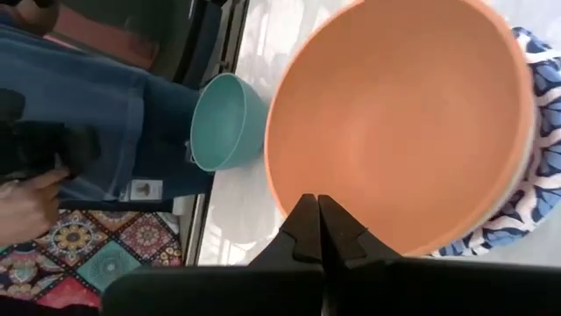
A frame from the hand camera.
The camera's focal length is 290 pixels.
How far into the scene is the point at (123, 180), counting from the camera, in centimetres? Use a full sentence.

From the lens, the point at (123, 180) is about 75 cm away.

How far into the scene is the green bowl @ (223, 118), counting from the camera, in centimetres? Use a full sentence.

From the lens, the green bowl @ (223, 118) is about 49 cm away.

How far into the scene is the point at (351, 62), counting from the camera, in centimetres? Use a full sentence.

From the lens, the point at (351, 62) is about 22 cm away.

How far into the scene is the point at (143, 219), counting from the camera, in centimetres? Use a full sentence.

From the lens, the point at (143, 219) is about 196 cm away.

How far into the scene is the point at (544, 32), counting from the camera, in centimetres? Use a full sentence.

From the lens, the point at (544, 32) is about 23 cm away.

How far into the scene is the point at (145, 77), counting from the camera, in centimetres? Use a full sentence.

From the lens, the point at (145, 77) is about 80 cm away.

